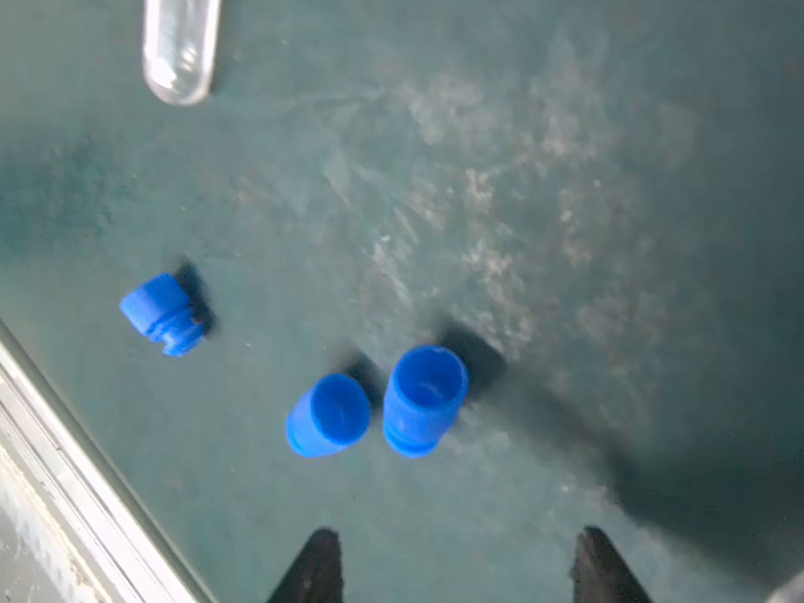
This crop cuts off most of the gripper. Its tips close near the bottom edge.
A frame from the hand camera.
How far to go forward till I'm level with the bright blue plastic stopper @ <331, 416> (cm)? 3.3
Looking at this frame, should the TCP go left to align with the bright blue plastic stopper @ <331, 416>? yes
